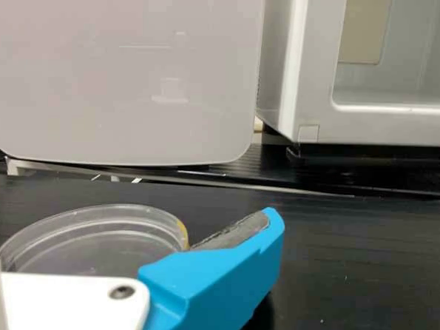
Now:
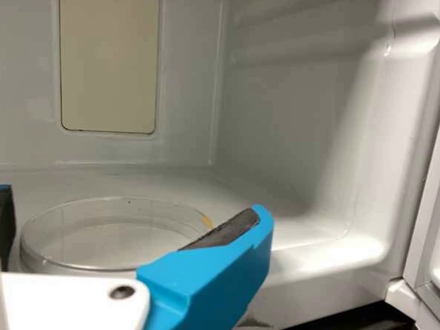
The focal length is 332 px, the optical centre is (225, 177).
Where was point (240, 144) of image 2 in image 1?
out of view
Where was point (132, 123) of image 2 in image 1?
[365, 56]
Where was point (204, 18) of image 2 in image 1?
out of view
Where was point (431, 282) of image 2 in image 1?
out of view
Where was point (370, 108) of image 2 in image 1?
out of view
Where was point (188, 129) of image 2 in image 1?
[405, 60]
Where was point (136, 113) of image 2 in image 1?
[369, 49]
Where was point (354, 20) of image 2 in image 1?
out of view
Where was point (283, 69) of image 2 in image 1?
out of view
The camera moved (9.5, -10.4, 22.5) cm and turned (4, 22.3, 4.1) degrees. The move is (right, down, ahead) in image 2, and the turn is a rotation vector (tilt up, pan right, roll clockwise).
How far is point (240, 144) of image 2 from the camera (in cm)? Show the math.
In image 1: out of view, so can't triangulate
Depth ≈ 37.6 cm
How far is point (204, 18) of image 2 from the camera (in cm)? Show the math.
In image 1: out of view, so can't triangulate
Depth ≈ 37.8 cm
